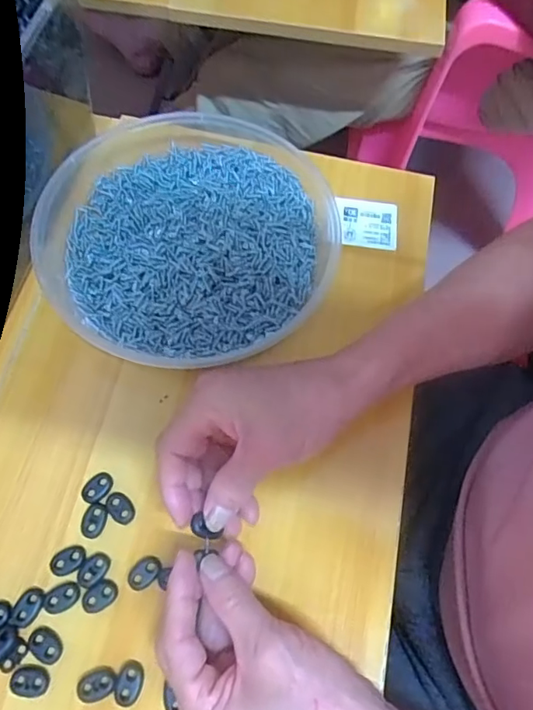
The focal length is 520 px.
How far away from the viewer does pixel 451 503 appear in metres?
0.44

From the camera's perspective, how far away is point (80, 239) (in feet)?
1.38

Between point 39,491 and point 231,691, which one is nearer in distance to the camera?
point 231,691

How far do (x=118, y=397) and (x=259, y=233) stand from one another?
6.52 inches

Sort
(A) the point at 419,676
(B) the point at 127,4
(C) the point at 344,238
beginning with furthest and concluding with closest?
(B) the point at 127,4 → (C) the point at 344,238 → (A) the point at 419,676

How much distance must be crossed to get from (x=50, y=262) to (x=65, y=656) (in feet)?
0.87

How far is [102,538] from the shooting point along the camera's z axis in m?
0.34

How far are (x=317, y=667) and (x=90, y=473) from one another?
0.19 m

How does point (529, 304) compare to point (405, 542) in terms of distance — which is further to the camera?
point (405, 542)

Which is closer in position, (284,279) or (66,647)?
(66,647)

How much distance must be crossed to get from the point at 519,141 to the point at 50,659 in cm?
87.0

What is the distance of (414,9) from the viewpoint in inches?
24.03

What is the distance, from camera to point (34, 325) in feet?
1.28

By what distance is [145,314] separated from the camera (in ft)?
1.25

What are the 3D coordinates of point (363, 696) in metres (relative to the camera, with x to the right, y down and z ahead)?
(0.048, 0.169, 0.258)

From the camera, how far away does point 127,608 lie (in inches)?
12.73

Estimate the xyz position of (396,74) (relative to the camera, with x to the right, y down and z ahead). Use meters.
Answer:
(0.167, -0.361, 0.669)

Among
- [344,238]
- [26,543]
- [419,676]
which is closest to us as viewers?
[26,543]

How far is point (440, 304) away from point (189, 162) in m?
0.25

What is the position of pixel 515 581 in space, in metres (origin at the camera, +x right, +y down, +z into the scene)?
(0.142, 0.129, 0.296)

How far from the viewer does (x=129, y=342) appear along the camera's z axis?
37.7 cm

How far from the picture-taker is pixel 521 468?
0.34 meters

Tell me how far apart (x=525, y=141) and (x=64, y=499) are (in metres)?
0.81
